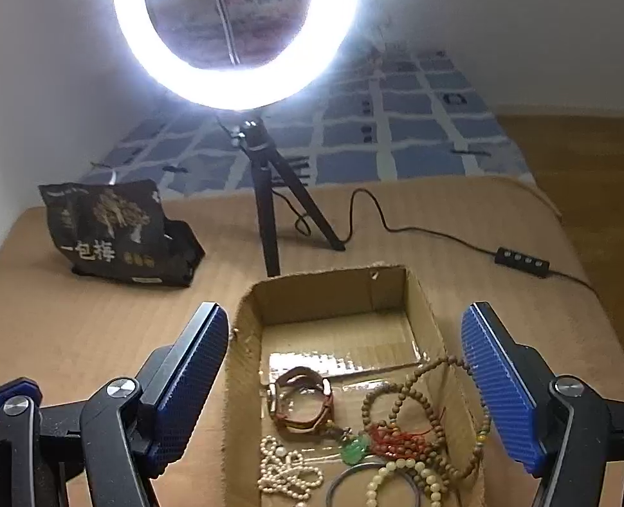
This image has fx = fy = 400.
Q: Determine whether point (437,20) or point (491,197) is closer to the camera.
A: point (491,197)
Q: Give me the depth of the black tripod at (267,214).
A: 43.4 cm
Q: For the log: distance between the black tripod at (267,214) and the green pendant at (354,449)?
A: 25.9 cm
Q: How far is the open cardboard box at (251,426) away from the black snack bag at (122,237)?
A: 30.2 cm
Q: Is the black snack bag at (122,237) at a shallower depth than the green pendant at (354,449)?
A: nope
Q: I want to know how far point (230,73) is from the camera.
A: 35.3 cm
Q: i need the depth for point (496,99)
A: 149.7 cm
